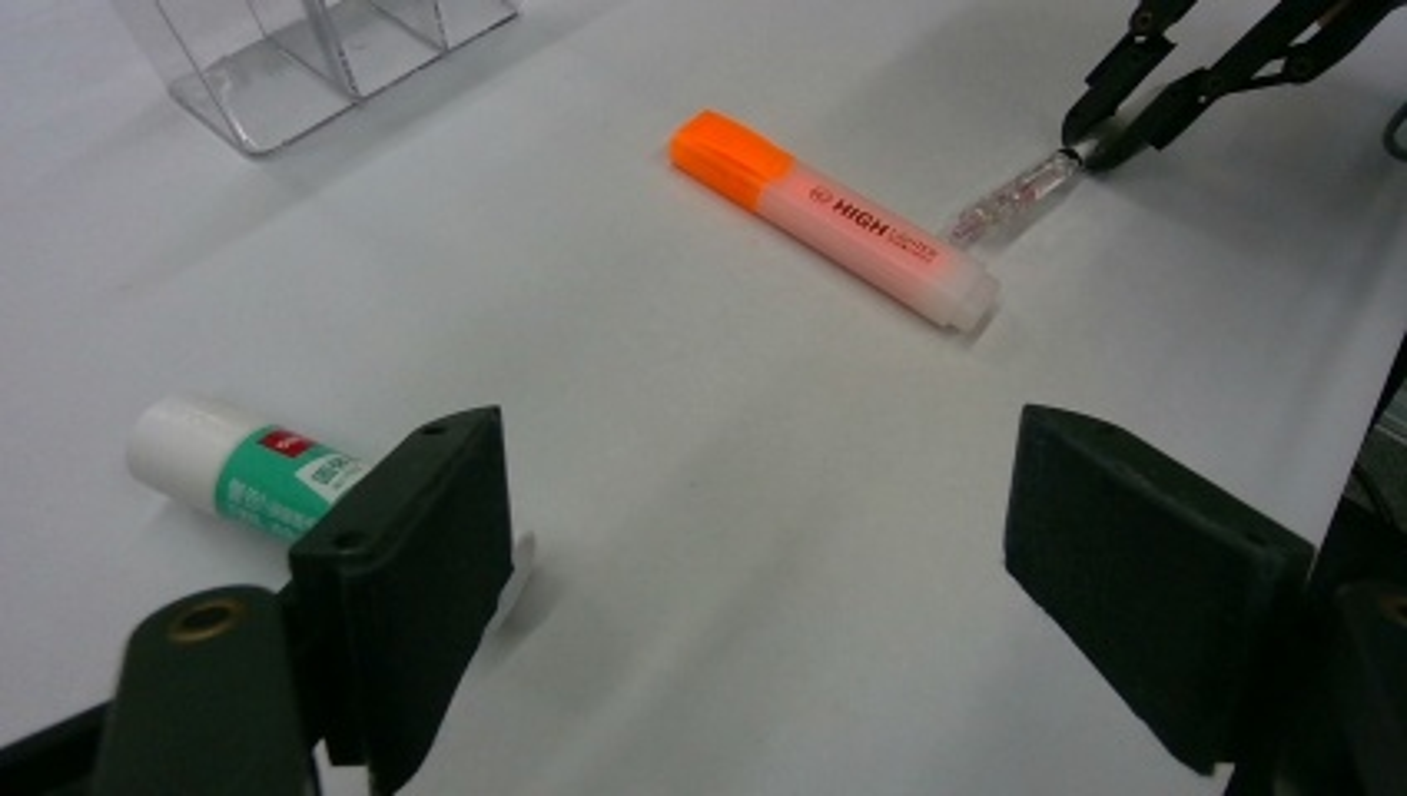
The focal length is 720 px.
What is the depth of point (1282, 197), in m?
0.278
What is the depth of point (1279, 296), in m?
0.251
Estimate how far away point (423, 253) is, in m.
0.232
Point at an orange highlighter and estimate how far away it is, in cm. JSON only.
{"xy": [725, 157], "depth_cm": 24.7}
